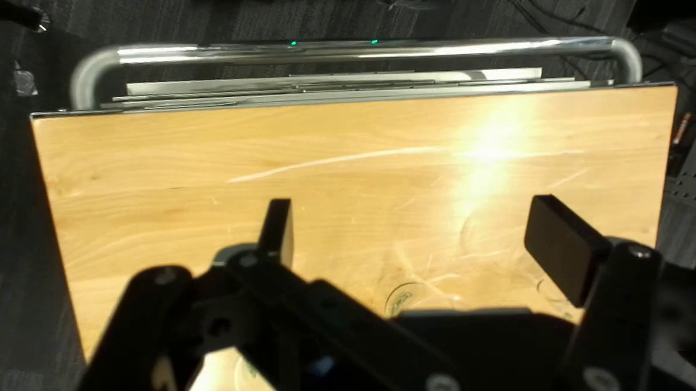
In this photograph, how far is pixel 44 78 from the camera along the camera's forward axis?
3.227 ft

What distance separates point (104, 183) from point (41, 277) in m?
1.009

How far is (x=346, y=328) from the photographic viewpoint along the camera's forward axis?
82mm

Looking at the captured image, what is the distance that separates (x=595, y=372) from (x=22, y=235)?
1.406m

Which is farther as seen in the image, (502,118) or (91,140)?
(502,118)

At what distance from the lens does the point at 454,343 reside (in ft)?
0.278

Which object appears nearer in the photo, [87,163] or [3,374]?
[87,163]

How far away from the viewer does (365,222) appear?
46.1cm

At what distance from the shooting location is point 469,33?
3.709 ft

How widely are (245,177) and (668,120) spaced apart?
0.491 meters

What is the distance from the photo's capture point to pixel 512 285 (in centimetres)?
51.1

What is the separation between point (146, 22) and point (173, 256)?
2.536ft

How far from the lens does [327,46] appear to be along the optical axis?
0.431 meters

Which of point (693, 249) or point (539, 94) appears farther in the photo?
point (693, 249)

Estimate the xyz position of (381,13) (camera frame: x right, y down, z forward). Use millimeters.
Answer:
(82, -454, 1079)

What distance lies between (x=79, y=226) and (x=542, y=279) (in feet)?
1.650

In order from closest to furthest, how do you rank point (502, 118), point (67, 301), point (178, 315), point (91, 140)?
1. point (178, 315)
2. point (91, 140)
3. point (502, 118)
4. point (67, 301)

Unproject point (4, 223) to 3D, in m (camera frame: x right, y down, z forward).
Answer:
(-0.896, 0.074, 1.134)

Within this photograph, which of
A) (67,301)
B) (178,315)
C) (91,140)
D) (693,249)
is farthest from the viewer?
(693,249)

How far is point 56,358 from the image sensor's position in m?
1.232

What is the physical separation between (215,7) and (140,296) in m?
1.048

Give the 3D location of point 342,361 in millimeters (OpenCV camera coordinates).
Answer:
(-1, 30, 79)

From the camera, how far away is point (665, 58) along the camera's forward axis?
1364 mm
